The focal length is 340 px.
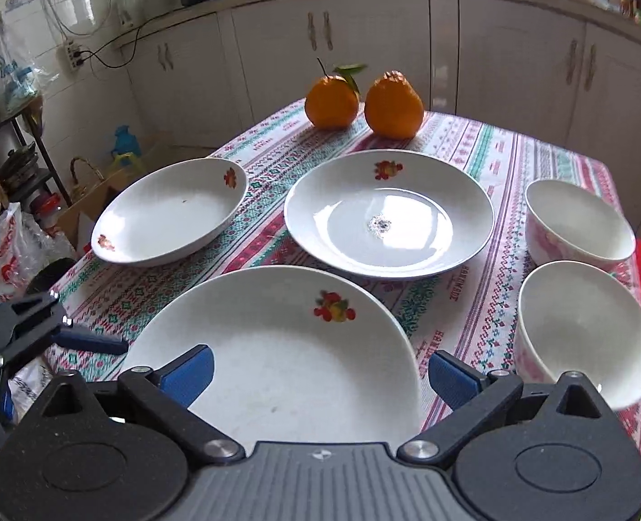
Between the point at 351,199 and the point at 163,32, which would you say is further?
the point at 163,32

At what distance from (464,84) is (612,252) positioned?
34.69 inches

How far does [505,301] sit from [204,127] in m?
1.644

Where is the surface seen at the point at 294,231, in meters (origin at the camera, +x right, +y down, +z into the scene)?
(-0.021, -0.023, 0.270)

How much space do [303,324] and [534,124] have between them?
1.025 metres

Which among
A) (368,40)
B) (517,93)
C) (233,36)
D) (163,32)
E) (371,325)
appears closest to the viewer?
(371,325)

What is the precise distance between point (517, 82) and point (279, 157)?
831 mm

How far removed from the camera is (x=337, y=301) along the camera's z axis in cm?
22.3

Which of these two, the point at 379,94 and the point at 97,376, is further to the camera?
the point at 379,94

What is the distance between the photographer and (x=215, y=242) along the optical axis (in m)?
0.320

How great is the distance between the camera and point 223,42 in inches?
44.91

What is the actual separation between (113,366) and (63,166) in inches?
67.57

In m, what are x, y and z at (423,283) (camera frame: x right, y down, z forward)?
(0.081, 0.018, 0.258)

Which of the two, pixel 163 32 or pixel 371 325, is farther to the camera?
pixel 163 32

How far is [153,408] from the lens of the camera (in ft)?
0.223

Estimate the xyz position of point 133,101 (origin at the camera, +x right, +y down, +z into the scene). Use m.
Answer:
(-1.072, -0.922, 1.577)

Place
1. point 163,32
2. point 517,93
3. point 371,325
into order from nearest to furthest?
1. point 371,325
2. point 517,93
3. point 163,32

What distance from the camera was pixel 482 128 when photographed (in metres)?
0.462

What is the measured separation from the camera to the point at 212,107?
142.2cm

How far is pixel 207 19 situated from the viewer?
1.077m

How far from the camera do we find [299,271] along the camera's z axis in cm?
23.4

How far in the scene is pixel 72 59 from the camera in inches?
44.21

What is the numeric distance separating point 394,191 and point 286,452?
322 millimetres
